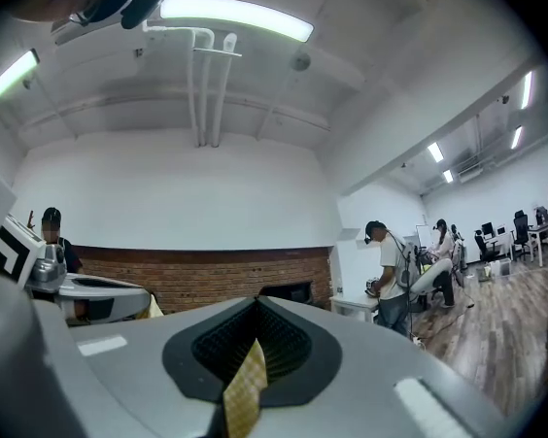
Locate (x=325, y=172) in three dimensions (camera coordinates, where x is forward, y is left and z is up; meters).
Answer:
(2.253, -0.831, 0.742)

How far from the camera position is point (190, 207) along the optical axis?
1.402m

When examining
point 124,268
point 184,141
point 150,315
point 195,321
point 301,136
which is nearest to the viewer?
point 195,321

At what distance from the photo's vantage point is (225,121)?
5.597ft

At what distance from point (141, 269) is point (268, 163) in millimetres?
2008

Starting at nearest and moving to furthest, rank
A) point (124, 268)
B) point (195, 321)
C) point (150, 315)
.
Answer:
point (195, 321)
point (150, 315)
point (124, 268)

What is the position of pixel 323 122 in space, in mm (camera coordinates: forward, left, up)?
(1994, -765, 1460)

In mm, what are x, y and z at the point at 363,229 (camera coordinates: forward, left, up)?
(2332, -1540, -169)

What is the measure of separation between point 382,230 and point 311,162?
4.882ft

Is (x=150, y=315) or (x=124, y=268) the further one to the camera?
(x=124, y=268)

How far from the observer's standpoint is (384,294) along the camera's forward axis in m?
1.143

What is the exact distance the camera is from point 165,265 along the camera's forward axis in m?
1.237

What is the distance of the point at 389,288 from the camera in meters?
1.118

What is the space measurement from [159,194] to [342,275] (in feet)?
7.970

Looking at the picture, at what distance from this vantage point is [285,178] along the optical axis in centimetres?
199.3

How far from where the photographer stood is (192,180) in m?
1.489

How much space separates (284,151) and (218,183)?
114.7 cm

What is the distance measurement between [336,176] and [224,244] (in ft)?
5.885

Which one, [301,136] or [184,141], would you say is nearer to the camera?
[184,141]

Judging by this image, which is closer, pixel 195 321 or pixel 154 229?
pixel 195 321

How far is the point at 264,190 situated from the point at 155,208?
4.128ft

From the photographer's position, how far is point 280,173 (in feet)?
6.515

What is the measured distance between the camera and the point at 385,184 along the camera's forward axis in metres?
3.217
